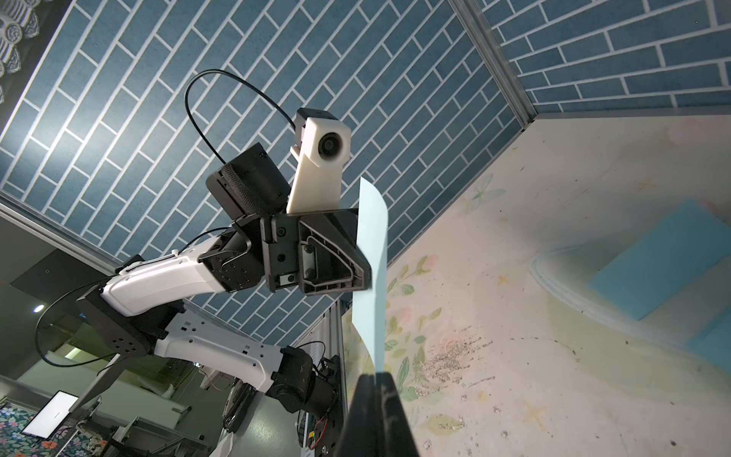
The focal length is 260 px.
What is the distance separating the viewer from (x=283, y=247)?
0.714 ft

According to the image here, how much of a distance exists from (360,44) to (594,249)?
57.6cm

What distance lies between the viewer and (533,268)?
0.398 m

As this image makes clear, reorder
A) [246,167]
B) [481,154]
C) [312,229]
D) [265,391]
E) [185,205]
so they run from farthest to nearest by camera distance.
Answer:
[481,154]
[185,205]
[265,391]
[246,167]
[312,229]

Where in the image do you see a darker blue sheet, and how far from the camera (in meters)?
(664, 261), 0.286 meters

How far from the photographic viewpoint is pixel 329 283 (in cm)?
21.3

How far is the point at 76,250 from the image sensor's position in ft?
1.992

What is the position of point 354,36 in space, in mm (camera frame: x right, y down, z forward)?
(-33, -413, 568)

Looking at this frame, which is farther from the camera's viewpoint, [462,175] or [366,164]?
[462,175]

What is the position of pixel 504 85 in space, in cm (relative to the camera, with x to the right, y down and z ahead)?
(34.3, -35.8, 65.0)

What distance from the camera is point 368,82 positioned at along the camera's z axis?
1.984 ft

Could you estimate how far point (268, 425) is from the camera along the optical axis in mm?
657

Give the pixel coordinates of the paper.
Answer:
(374, 277)

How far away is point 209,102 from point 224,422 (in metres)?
0.838

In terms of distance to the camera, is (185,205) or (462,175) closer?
(185,205)

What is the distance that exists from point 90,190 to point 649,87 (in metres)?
1.117

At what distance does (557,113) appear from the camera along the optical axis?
1.995 ft

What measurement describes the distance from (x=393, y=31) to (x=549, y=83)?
365mm

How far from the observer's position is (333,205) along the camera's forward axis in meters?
0.225
